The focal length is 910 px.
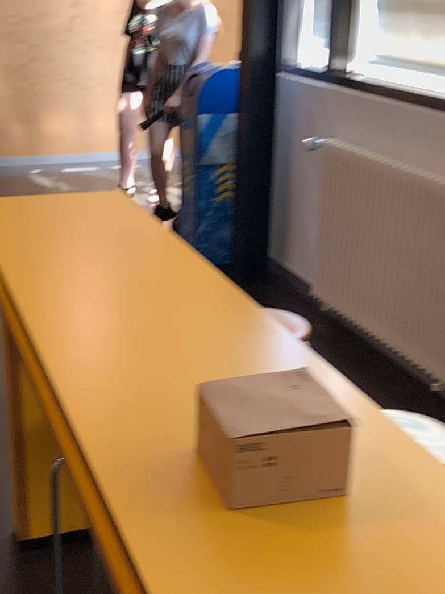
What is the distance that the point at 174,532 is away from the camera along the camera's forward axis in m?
1.14

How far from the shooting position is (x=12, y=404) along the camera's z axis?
2.54 m

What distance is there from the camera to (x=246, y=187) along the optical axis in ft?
15.6

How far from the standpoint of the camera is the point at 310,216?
14.7 ft

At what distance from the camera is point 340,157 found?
406cm

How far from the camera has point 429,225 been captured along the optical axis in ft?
11.4

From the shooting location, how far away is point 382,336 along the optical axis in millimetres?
3927

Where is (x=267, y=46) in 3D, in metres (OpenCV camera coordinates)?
(0.22, -1.22, 4.48)

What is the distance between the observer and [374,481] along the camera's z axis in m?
1.27

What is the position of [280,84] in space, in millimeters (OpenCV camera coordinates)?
(292, -1070, 4643)

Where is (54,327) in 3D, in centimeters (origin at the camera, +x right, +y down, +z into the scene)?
(-33, 6, 179)

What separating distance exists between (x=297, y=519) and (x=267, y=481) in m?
0.06

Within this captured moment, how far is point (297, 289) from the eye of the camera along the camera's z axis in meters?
4.49

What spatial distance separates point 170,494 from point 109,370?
42cm
